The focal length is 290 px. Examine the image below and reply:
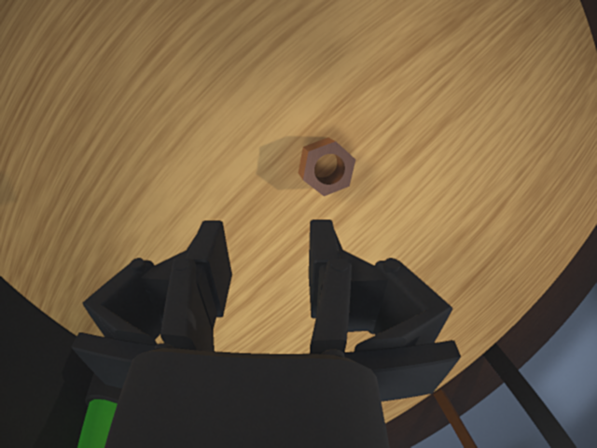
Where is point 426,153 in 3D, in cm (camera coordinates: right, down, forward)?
(12.0, -6.6, 24.9)

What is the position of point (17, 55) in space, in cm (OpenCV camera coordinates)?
(-24.3, -14.6, 13.4)

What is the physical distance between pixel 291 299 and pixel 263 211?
102 mm

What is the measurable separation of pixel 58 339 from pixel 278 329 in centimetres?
41.2

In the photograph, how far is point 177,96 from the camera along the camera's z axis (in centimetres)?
19.1

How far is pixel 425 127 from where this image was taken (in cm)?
23.8

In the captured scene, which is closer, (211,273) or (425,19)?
(211,273)

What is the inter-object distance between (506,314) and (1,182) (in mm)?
734

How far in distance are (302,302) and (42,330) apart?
0.46 m

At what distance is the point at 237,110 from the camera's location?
20.5 cm

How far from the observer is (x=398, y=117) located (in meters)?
0.23

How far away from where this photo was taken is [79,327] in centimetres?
26.1

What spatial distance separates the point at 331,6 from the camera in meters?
0.18

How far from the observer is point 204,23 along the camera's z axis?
17.0 cm

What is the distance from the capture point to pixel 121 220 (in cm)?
22.2

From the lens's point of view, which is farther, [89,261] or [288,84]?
[89,261]

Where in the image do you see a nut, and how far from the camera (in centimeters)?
[336, 176], 23.1 centimeters

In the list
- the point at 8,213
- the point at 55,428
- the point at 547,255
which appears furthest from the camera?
the point at 547,255
